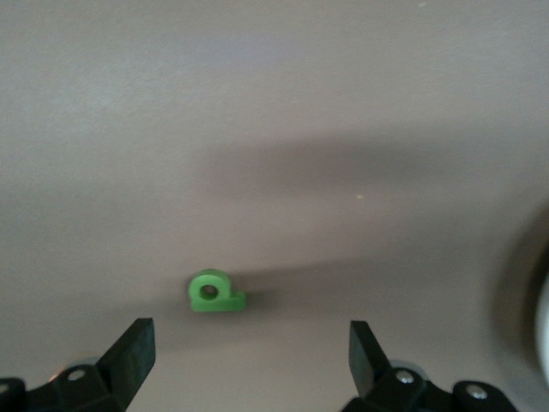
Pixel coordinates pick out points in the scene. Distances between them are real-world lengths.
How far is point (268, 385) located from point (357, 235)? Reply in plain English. The estimated distance from point (357, 235) to point (268, 385) is 11.9 cm.
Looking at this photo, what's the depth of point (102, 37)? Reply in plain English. The distance from the camera to point (102, 37) is 17.2 cm.
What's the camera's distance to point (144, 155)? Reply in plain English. The depth at point (144, 155) is 18.6 cm.
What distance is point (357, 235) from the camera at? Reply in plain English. Looking through the camera, point (357, 235) is about 20.0 cm away.
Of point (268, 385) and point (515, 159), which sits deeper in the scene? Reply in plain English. Of point (268, 385) and point (515, 159), the more distant from the viewpoint is point (268, 385).
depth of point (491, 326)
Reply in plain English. Measured from the camera, point (491, 326) is 21.5 cm away.
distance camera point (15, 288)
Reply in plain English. Point (15, 288) lies at roughly 20.2 cm from the camera.
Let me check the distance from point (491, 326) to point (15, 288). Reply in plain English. Between point (491, 326) and point (15, 288), the distance is 30.2 cm.
